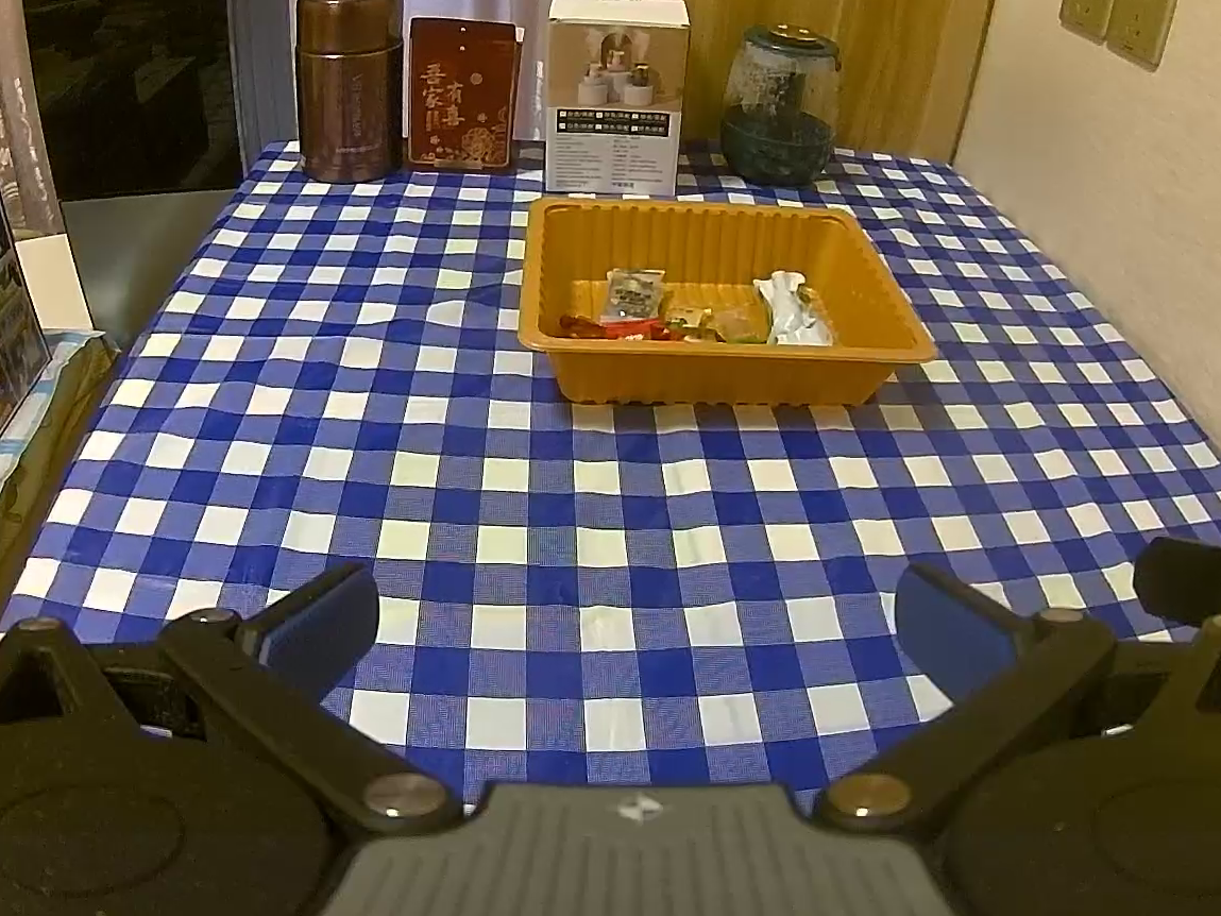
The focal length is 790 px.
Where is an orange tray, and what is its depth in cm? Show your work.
Location: (724, 368)
Endpoints: (521, 299), (914, 310)
Size in the image = √((914 − 521)² + (310 − 299)²) = 393 px
Physical size ≈ 28.0 cm
Depth = focal length × physical size / size in the image = 790 × 28.0 / 393 = 56.3 cm
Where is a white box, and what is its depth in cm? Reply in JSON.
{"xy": [620, 99], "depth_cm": 74.4}
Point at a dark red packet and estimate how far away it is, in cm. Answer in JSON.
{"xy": [460, 94], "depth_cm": 75.7}
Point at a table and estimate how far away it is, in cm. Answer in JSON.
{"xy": [660, 511], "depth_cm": 46.7}
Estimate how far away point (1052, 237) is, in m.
0.80
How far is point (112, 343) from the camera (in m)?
1.05
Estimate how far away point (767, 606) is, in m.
0.41
